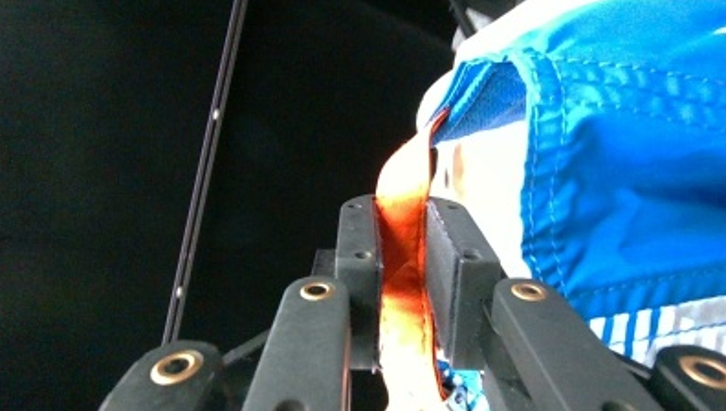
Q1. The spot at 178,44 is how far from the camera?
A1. 109.9 cm.

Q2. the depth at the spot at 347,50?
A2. 130.6 cm.

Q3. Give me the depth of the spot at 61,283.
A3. 100.4 cm.

